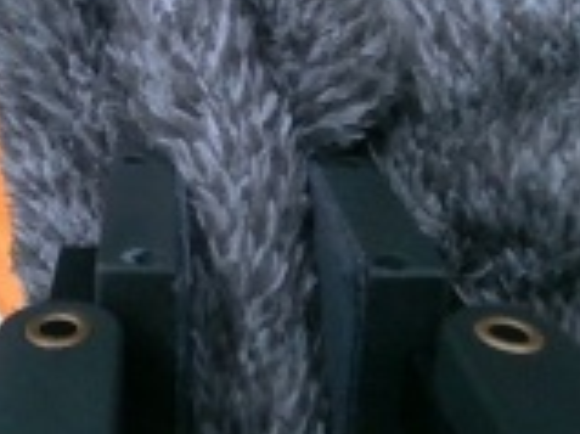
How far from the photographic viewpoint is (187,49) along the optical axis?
85 millimetres

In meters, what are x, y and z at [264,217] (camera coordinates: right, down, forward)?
(-0.003, 0.000, 0.086)

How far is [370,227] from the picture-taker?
0.265 ft

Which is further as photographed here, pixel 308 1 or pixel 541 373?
pixel 308 1

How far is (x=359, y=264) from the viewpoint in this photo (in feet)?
0.253

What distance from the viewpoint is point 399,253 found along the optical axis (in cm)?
7.8

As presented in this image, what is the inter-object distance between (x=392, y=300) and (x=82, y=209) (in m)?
0.038

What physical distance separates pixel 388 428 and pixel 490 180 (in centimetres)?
3.2

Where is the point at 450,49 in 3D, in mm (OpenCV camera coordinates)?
(18, -19, 94)

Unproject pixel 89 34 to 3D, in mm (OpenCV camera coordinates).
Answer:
(-23, -21, 87)

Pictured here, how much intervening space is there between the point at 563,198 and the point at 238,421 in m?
0.044

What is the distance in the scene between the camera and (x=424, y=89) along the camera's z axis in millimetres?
94

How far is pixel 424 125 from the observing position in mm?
95

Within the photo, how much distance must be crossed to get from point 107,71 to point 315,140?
0.082ft

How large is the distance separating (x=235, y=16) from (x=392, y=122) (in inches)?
0.87

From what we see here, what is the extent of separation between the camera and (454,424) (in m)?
0.071

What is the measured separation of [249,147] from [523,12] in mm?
35

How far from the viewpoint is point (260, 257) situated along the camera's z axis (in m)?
0.086

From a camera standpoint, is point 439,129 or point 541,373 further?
point 439,129

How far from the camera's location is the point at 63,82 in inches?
3.46
